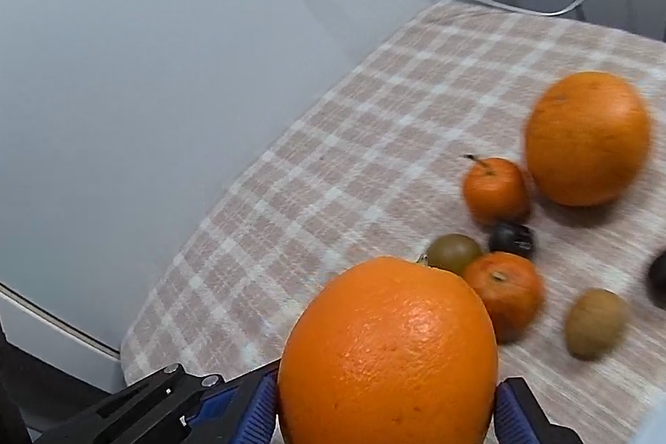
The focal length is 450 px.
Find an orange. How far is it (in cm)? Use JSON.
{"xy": [387, 378], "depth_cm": 10.3}
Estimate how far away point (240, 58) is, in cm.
33.3
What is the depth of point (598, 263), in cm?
20.1
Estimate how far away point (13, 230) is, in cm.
26.7
